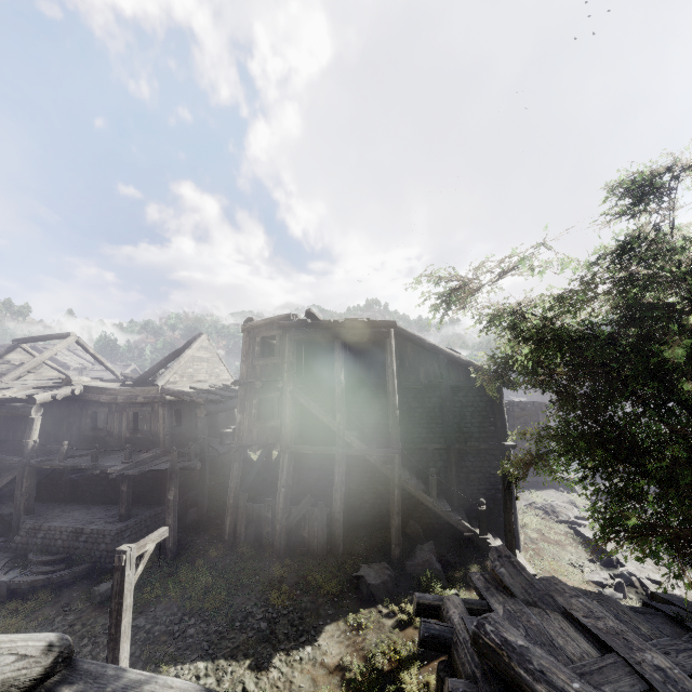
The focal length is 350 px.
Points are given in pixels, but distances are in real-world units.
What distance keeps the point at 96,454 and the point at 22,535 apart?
391 cm

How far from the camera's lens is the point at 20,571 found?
13.0 metres

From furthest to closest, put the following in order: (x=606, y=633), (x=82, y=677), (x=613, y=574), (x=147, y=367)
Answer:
(x=147, y=367) > (x=613, y=574) > (x=606, y=633) > (x=82, y=677)

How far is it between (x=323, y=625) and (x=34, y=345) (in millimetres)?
55069

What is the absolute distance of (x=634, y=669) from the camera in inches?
142

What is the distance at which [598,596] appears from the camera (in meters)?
5.34

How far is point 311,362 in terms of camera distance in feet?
57.9

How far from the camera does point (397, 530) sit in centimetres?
1388

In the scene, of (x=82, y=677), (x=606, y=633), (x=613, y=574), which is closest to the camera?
(x=82, y=677)

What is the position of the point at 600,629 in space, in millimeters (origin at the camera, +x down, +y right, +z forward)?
(3547, 3182, 4324)

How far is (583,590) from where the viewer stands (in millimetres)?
5484

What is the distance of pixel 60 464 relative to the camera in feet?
49.0

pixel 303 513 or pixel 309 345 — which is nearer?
pixel 303 513

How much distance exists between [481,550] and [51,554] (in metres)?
17.5

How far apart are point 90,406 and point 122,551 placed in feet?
44.3

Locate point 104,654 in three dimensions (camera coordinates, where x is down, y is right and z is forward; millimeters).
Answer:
(8873, -6946, 9945)

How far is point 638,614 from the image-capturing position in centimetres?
501

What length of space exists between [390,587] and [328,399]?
815 centimetres

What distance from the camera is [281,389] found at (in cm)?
1561

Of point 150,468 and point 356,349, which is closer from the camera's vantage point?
point 150,468

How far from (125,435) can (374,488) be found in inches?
490

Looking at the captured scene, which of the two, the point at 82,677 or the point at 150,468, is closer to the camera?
the point at 82,677

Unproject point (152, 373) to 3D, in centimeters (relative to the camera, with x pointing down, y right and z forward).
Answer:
(162, -1136, 2036)
